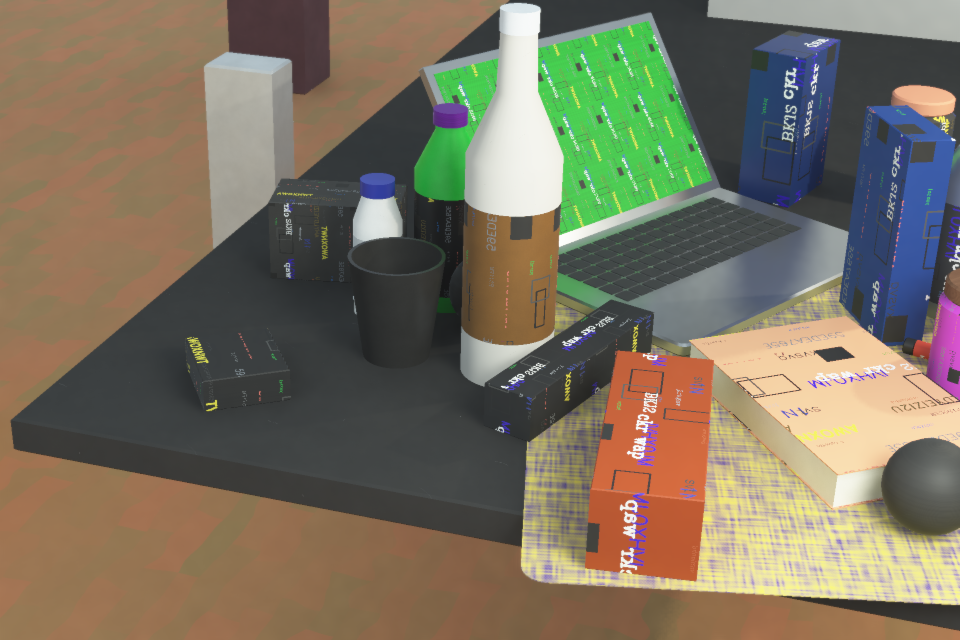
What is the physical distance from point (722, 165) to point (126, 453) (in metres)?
0.835

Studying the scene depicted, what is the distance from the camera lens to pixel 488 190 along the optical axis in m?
1.180

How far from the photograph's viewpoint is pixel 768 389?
119.8 centimetres

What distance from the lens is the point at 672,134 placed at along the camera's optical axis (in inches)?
63.79

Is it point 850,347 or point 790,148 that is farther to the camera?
point 790,148

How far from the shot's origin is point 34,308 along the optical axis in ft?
9.258

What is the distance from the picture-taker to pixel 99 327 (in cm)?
275.9

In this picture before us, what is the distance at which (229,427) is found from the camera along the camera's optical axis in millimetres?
1183

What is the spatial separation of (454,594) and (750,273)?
798mm

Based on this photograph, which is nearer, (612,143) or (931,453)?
(931,453)

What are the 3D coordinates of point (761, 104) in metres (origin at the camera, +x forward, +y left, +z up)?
(1.606, -0.291, 0.223)

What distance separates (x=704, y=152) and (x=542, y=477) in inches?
24.53

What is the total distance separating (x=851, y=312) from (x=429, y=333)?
392 millimetres

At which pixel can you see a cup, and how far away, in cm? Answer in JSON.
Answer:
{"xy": [396, 298], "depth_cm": 124.1}

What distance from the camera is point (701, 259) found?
1.466m

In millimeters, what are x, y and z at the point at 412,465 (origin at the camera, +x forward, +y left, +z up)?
(1140, 50, -107)

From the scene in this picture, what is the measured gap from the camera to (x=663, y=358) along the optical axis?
1168mm

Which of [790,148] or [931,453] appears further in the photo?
[790,148]
